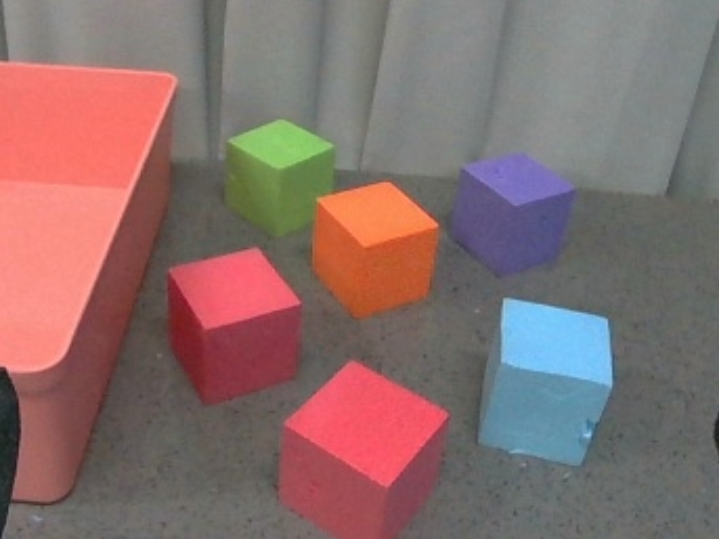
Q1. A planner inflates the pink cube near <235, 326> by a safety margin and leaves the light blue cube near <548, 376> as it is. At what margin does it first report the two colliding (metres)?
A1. 0.105

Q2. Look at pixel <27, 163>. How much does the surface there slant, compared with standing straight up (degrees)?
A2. 1

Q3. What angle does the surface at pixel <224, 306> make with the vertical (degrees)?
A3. 89

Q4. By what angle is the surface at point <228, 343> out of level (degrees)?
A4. 89

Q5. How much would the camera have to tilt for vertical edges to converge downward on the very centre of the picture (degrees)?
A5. 55

